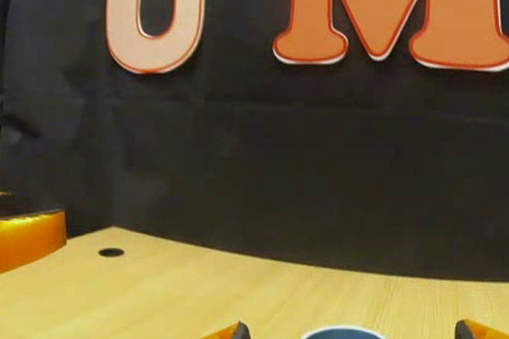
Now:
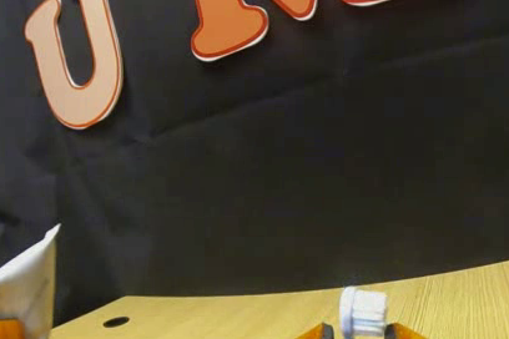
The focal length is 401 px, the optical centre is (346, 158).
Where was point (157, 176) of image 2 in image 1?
[197, 137]
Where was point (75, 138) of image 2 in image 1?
[124, 78]
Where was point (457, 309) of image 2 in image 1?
[415, 307]
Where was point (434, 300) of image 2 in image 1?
[398, 297]
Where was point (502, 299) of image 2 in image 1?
[443, 307]
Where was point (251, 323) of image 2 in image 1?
[246, 281]
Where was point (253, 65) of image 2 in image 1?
[320, 77]
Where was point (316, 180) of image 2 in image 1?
[333, 180]
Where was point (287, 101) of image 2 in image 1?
[335, 114]
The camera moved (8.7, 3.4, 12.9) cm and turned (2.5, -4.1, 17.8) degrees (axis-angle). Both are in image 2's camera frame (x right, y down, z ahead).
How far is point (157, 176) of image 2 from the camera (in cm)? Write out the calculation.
In image 1: (197, 137)
Lens distortion: too large to triangulate
Depth ≈ 61.3 cm
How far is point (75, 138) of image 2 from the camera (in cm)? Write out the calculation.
In image 1: (124, 78)
Lens distortion: too large to triangulate
Depth ≈ 65.0 cm
